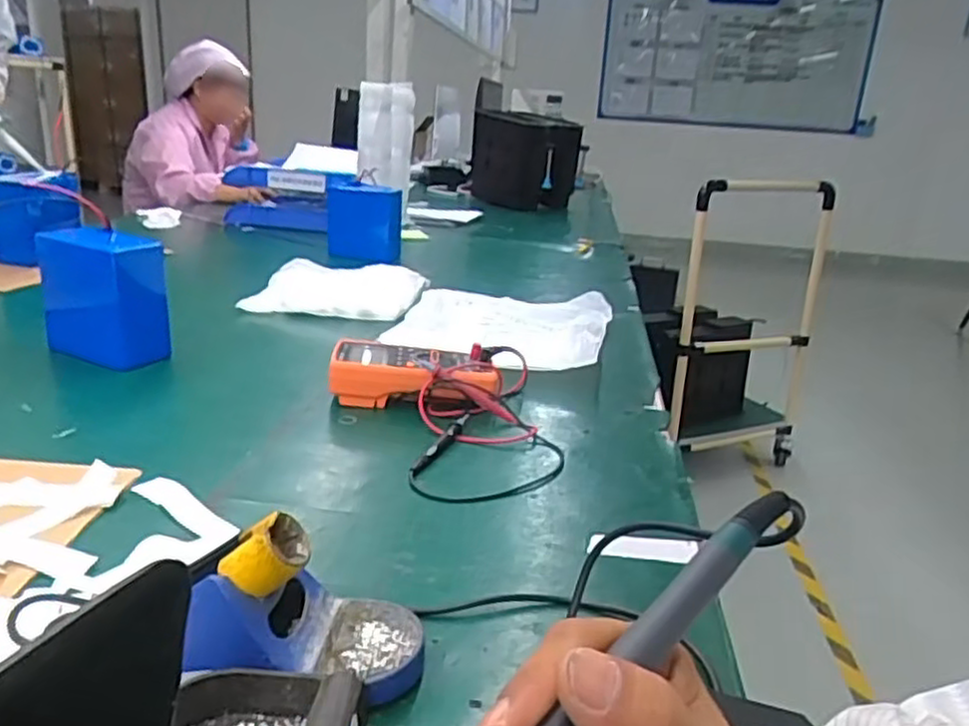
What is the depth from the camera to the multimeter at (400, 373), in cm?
82.7
